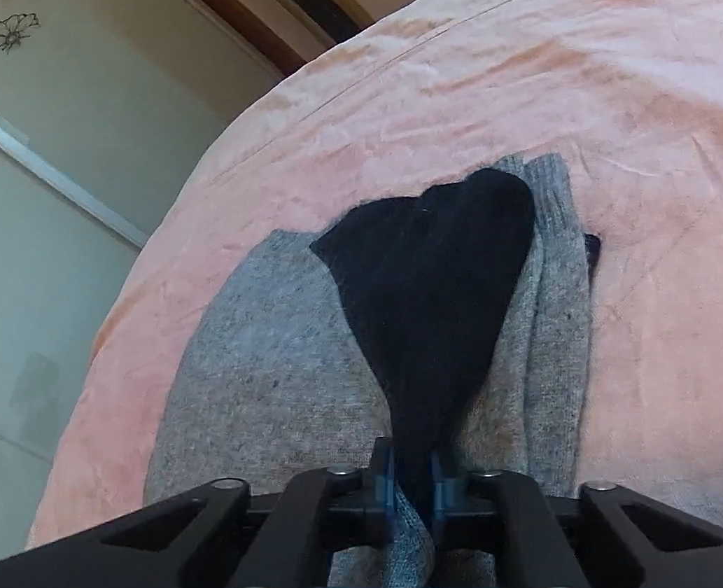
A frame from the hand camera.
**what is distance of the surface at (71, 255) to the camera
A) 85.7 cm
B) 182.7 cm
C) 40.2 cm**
A

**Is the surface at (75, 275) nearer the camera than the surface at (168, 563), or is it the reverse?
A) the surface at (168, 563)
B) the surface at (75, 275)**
A

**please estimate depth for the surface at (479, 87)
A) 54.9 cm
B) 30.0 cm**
B

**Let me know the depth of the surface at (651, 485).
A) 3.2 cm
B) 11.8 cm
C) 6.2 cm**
B

